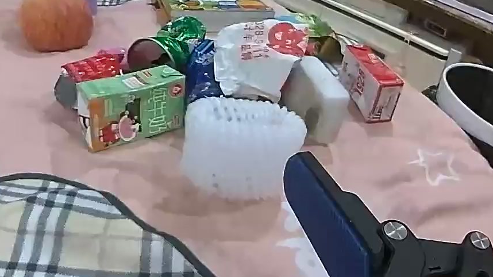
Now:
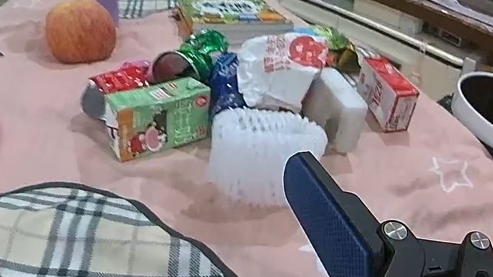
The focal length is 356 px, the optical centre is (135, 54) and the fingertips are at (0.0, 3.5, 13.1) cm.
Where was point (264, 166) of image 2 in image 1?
[240, 157]
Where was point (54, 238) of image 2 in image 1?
[24, 231]
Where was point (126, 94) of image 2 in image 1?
[98, 82]
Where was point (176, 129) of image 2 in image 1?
[150, 118]
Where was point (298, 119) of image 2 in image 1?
[276, 108]
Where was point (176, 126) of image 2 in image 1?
[150, 115]
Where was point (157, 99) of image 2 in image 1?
[130, 88]
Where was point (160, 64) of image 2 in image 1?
[135, 51]
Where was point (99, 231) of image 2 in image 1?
[69, 224]
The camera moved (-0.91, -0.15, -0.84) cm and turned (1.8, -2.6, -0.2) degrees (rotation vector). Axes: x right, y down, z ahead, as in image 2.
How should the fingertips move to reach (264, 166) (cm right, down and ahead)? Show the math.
Match in image 1: (240, 157)
Lens distortion: too large to triangulate
Depth: about 20.7 cm
Right of the camera: about 8.2 cm
Down from the camera: about 7.1 cm
Offset = (right, down, depth) - fingertips = (8.2, 7.1, 20.7) - (0.0, 3.5, 13.1) = (8.2, 3.6, 7.6) cm
Between the fingers? no
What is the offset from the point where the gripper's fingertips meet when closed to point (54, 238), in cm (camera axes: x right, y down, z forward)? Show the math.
Match in image 1: (24, 231)
Lens distortion: too large to triangulate
Depth: about 20.2 cm
Right of the camera: about -5.1 cm
Down from the camera: about 11.8 cm
Offset = (right, down, depth) - fingertips = (-5.1, 11.8, 20.2) - (0.0, 3.5, 13.1) = (-5.1, 8.3, 7.1) cm
Between the fingers? no
